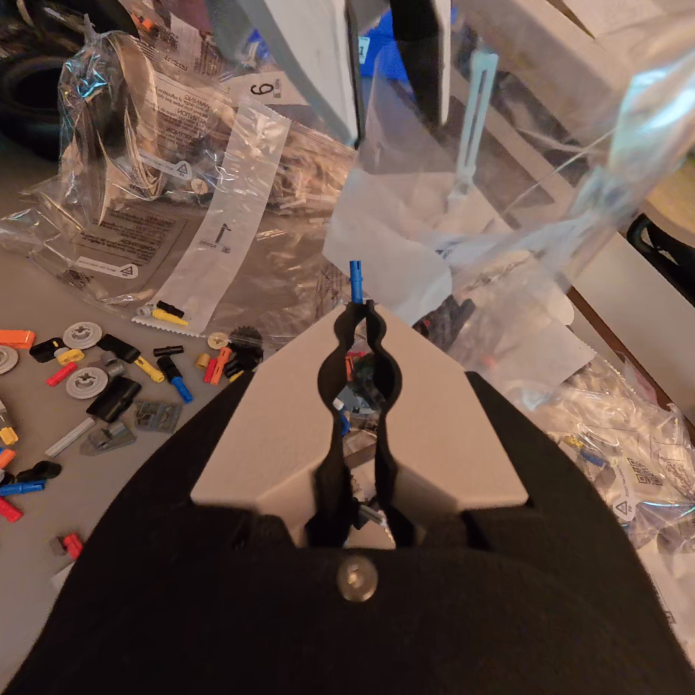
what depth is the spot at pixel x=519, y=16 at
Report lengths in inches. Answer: 7.1
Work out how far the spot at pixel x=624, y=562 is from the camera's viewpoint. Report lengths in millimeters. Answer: 54
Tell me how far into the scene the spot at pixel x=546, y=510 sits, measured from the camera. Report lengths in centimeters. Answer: 6.2
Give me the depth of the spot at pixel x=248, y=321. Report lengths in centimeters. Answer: 24.1
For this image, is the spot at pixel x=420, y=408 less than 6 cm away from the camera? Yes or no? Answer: No
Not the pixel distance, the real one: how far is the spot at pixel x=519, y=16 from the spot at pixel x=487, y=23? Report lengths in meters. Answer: 0.039
